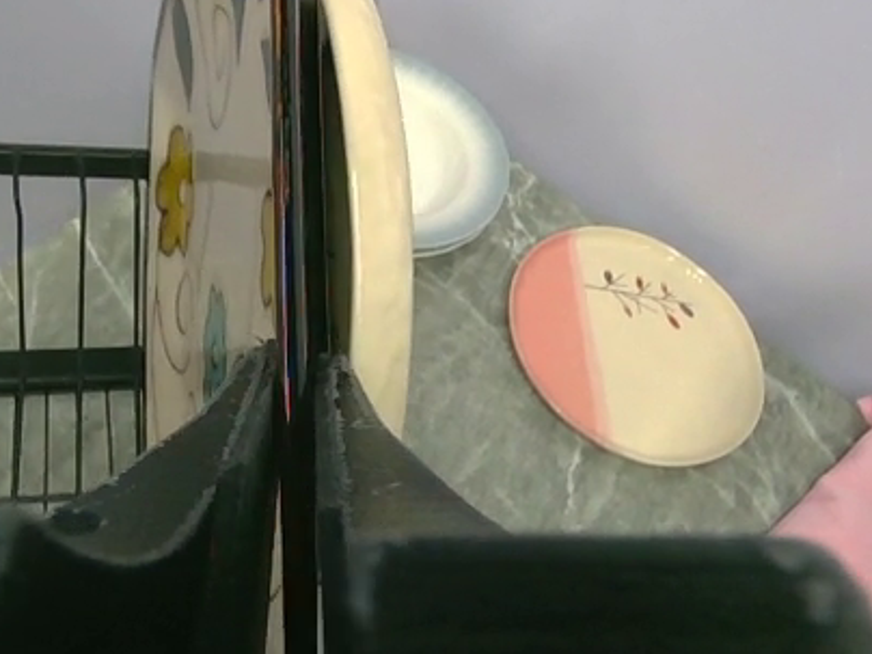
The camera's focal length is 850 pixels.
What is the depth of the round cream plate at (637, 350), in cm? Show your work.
Actual size ~ 21.0 cm
Edges: (523, 262), (750, 432)
Apparent size = sqrt((750 - 523)**2 + (432 - 262)**2) = 284 px
Depth = focal length * actual size / apparent size = 850 * 21.0 / 284 = 62.9 cm
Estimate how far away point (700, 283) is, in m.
0.698
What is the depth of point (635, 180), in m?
0.725
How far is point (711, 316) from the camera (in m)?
0.685
